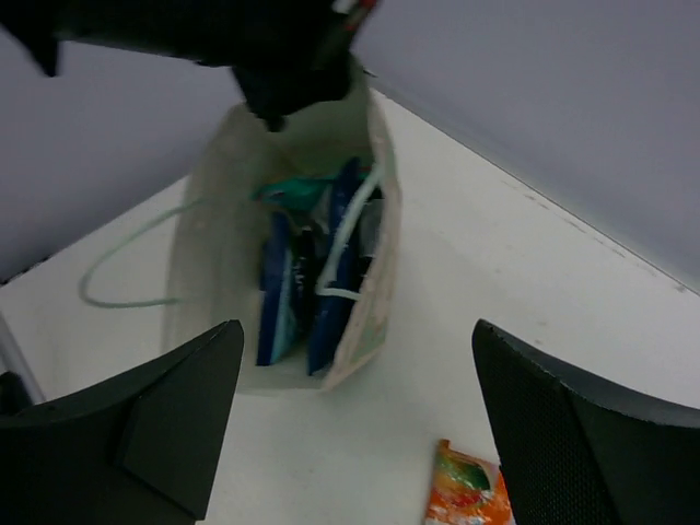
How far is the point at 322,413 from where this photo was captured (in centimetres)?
49.9

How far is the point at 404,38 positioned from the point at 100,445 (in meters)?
0.81

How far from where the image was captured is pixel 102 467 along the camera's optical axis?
6.9 centimetres

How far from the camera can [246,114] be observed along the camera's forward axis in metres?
0.33

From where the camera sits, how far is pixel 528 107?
0.64 m

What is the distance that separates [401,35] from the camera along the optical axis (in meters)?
0.74

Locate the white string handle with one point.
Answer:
(348, 224)

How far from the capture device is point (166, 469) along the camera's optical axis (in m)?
0.09

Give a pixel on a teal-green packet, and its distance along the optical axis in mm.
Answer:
(293, 193), 399 mm

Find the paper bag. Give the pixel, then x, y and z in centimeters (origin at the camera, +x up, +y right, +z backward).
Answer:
(213, 246), at (1.9, -12.0, -35.5)

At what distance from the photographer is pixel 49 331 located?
22.41 inches

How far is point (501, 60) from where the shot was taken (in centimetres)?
62.4

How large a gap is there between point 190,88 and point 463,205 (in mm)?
461

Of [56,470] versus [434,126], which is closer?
[56,470]

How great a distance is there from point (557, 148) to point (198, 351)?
2.164ft

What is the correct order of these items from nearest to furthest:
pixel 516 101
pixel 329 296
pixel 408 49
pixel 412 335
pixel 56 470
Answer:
pixel 56 470
pixel 329 296
pixel 412 335
pixel 516 101
pixel 408 49

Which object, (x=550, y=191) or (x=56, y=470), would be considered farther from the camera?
(x=550, y=191)

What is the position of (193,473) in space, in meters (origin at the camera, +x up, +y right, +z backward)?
(-0.050, -0.041, -0.105)

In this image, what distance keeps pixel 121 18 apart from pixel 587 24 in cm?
53.9

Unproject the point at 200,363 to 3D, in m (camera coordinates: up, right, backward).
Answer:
(-0.024, -0.041, -0.111)
